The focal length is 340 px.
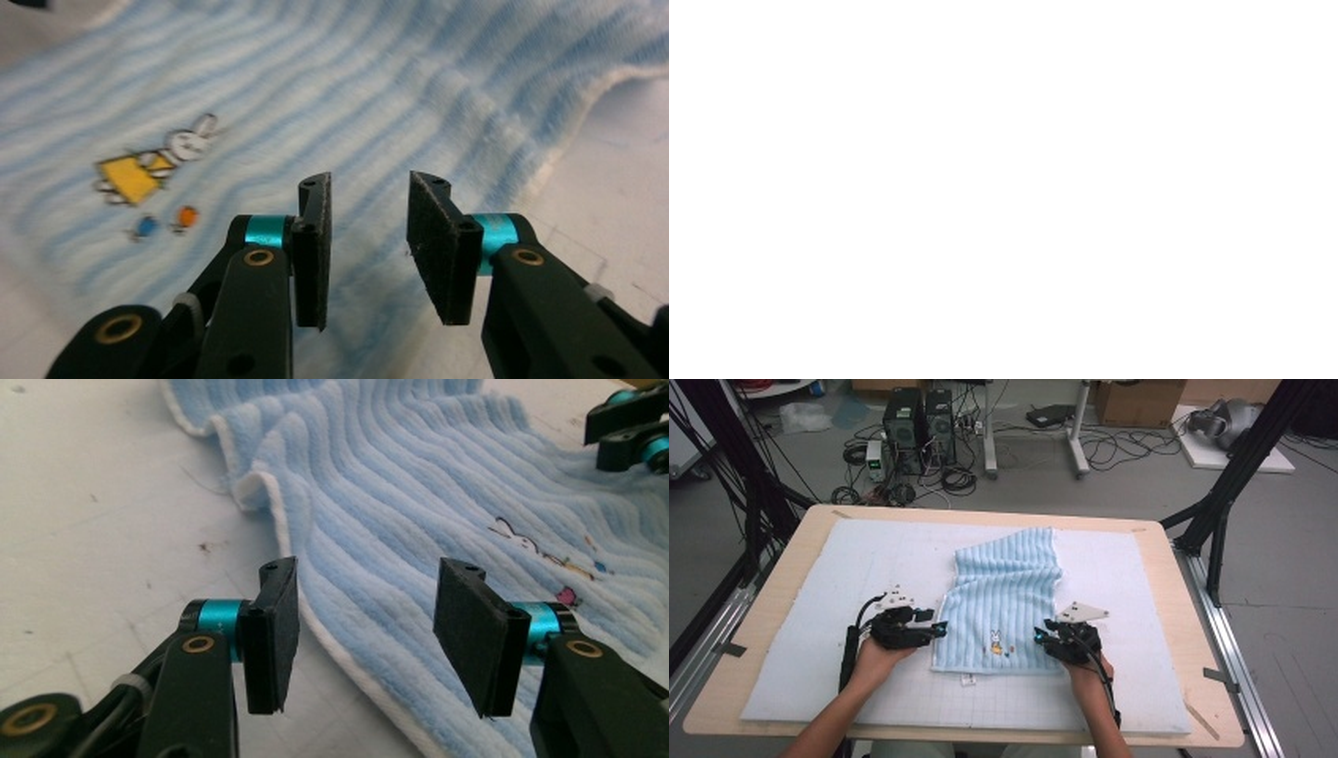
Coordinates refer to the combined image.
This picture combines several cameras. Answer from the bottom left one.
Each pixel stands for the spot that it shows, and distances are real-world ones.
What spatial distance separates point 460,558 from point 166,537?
137 mm

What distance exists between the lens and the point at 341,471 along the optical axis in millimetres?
192

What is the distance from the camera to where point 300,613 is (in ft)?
0.406

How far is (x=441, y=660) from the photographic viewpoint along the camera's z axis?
117mm

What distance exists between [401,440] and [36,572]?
7.89 inches

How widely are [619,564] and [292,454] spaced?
0.610 feet

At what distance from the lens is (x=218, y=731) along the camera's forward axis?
4.9 cm

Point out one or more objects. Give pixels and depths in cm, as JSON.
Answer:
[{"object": "towel", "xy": [411, 537], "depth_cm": 16.9}]

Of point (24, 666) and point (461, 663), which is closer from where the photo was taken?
point (461, 663)

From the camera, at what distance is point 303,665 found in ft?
0.408

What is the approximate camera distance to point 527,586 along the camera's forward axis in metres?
0.166

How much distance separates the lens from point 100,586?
12.8 cm

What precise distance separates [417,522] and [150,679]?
14.0 centimetres

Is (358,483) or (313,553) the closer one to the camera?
(313,553)

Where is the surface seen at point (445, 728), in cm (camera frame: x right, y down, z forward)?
(3.9, 5.6, 11.7)

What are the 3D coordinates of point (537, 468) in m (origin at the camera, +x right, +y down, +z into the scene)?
(0.138, -0.067, 0.229)

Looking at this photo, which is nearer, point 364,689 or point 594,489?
point 364,689

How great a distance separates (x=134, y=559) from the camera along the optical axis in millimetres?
138
